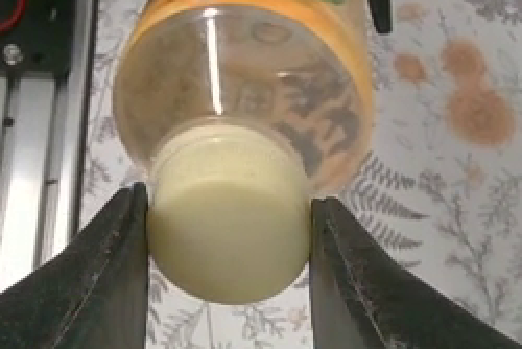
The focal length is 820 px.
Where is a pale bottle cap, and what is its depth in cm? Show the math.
Location: (228, 216)
Endpoints: (229, 124), (229, 304)
Size in pixels = 304 - 124 = 180 px
Physical size ≈ 3.2 cm
Distance from the camera = focal length * physical size / size in pixels = 820 * 3.2 / 180 = 14.6 cm
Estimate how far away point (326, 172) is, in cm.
18.0
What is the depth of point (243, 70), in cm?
17.0
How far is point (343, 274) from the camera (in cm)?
10.4
